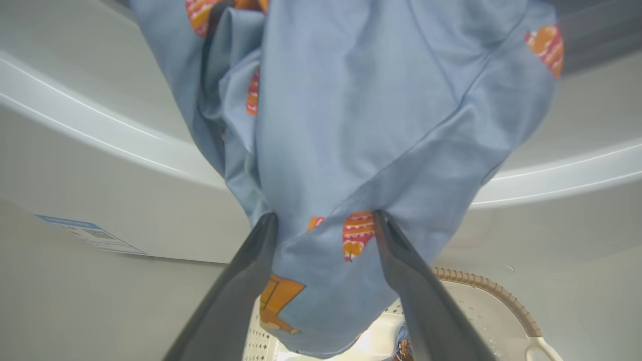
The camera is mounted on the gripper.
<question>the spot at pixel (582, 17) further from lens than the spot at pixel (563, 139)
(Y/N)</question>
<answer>N</answer>
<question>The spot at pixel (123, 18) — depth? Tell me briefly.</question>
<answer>Measured from the camera, the spot at pixel (123, 18) is 10.2cm away.</answer>
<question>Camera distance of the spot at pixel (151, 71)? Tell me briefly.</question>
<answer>The camera sees the spot at pixel (151, 71) at a depth of 12.5cm.</answer>
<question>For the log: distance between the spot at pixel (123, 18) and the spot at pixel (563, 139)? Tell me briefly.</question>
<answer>The straight-line distance between the spot at pixel (123, 18) and the spot at pixel (563, 139) is 24.7cm.</answer>
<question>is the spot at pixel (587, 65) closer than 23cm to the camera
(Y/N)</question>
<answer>Y</answer>
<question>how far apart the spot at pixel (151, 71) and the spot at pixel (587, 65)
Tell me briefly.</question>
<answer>From the spot at pixel (151, 71) to the spot at pixel (587, 65) it is 20.8cm.</answer>
